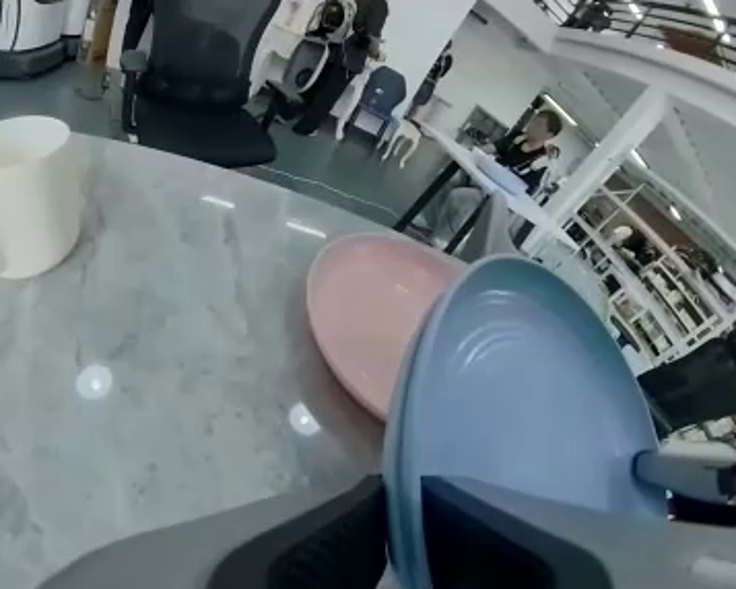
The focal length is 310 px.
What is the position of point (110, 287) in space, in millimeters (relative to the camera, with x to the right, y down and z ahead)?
(-196, -9, 204)

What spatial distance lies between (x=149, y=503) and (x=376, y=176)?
9.393 ft

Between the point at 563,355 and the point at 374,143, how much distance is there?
11.746 ft

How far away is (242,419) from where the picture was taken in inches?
7.44

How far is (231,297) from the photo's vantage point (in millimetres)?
252

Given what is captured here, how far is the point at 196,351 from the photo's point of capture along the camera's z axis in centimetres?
20.7

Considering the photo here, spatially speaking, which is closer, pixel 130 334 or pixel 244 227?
pixel 130 334

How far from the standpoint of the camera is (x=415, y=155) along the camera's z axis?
12.350ft

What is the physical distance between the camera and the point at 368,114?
3060 mm

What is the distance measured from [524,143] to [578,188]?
1461 millimetres

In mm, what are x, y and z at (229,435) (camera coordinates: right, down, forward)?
(-89, 87, 178)

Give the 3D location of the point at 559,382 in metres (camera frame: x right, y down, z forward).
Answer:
(0.111, 0.050, 0.156)

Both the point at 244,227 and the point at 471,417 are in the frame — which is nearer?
the point at 471,417

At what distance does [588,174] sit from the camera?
276.4 centimetres

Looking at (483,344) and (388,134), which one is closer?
(483,344)

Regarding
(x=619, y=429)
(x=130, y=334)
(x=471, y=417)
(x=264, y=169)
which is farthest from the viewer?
(x=264, y=169)

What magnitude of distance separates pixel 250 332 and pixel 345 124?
3.27 metres

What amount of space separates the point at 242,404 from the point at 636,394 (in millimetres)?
268

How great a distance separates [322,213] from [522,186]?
3.794 ft

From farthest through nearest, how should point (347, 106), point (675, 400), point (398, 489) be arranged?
point (347, 106), point (675, 400), point (398, 489)

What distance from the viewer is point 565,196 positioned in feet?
9.75

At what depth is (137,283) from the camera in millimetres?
218

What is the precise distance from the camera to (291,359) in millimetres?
238
